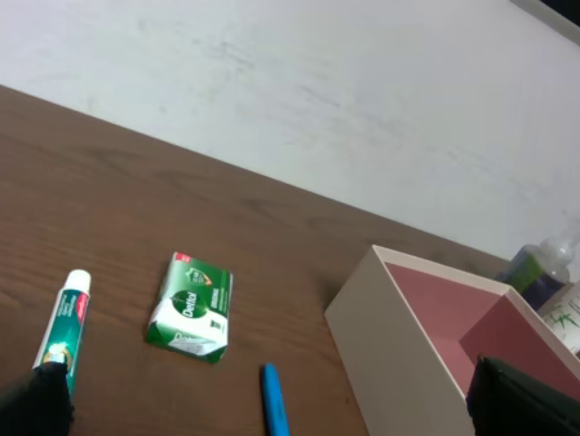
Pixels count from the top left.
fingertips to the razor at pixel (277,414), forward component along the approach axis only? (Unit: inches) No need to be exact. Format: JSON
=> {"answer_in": 5}
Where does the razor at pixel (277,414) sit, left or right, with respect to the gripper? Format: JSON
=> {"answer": "right"}
